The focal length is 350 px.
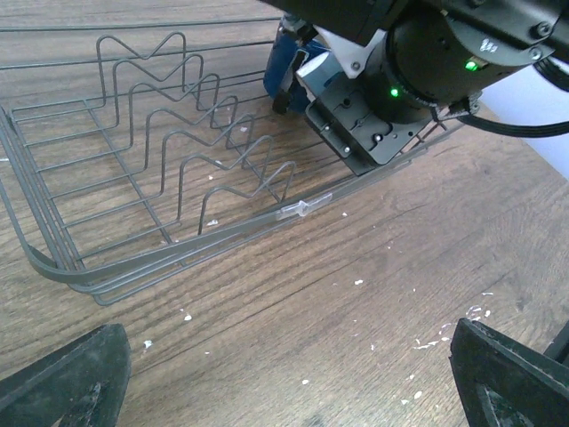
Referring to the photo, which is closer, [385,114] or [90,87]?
[385,114]

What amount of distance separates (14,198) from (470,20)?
332 mm

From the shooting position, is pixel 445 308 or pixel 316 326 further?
pixel 445 308

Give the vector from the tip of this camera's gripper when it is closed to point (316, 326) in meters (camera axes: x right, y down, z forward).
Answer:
(0.023, 0.058, 0.200)

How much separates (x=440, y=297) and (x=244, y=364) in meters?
0.210

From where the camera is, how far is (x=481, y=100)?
2.254 feet

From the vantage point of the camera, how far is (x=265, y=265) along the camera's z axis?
31.3cm

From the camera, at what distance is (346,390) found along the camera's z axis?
0.894ft

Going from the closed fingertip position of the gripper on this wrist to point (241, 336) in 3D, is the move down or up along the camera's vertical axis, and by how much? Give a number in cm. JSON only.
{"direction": "down", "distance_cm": 5.9}

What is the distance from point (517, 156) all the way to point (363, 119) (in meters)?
0.464

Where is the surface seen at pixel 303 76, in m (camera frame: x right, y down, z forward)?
(0.014, -0.124, 0.306)

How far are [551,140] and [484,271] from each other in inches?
15.20

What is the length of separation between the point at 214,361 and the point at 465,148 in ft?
1.554

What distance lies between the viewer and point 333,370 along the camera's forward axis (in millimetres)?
278

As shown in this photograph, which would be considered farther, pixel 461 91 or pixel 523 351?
pixel 461 91

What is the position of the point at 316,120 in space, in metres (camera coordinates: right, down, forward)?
(0.020, -0.069, 0.250)

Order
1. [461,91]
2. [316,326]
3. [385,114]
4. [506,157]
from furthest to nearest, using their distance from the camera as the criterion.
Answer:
[506,157] > [316,326] > [385,114] > [461,91]

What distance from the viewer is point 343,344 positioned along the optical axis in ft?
0.961

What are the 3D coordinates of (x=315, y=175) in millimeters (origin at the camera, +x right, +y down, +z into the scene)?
(31, -46, 397)

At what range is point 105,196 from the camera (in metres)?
0.304

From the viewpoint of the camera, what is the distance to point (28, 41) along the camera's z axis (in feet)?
1.255

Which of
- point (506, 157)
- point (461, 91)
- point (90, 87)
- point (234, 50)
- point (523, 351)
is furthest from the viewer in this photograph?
point (506, 157)

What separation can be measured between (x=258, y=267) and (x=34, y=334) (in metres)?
0.168

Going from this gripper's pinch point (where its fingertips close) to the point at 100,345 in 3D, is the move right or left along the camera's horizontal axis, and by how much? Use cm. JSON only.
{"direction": "left", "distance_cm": 4.4}

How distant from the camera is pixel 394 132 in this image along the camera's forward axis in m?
0.235

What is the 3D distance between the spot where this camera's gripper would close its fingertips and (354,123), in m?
0.176

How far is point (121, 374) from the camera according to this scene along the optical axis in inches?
3.55
